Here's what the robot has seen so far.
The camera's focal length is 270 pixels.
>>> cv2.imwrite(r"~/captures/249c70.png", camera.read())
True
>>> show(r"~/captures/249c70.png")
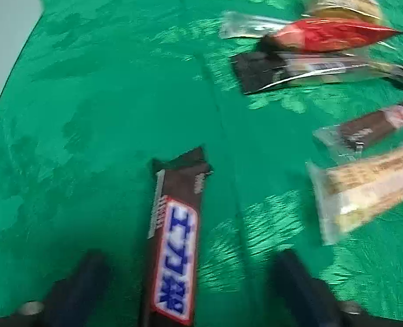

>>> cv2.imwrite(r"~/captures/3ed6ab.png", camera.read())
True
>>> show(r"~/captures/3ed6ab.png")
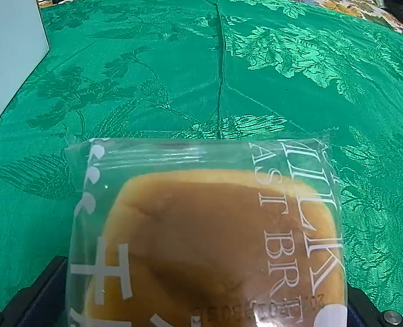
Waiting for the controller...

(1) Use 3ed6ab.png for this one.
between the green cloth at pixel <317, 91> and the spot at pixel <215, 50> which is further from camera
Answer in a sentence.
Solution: The spot at pixel <215, 50> sits farther back.
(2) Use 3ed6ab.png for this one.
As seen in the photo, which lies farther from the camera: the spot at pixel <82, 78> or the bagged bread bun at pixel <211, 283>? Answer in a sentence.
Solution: It's the spot at pixel <82, 78>.
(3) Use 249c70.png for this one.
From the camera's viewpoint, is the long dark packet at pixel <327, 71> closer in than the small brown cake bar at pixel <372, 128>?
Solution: nope
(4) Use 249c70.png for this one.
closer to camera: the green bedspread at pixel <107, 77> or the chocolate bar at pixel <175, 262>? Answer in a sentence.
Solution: Pretty sure it's the chocolate bar.
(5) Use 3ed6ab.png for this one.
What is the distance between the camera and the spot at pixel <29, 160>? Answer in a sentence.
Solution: The spot at pixel <29, 160> sits about 14.3 centimeters away.
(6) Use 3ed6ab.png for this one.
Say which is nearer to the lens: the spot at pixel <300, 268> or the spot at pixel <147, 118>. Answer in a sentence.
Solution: The spot at pixel <300, 268> is nearer the lens.
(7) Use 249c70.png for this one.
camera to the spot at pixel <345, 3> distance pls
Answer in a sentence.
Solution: That's 20.5 centimeters.
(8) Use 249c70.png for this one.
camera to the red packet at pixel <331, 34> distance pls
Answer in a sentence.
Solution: That's 18.1 centimeters.
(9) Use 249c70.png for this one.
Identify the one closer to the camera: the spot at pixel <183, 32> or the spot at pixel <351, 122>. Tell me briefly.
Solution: Going with the spot at pixel <351, 122>.
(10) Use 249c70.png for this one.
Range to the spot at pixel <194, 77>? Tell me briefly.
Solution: Roughly 18.6 centimeters.
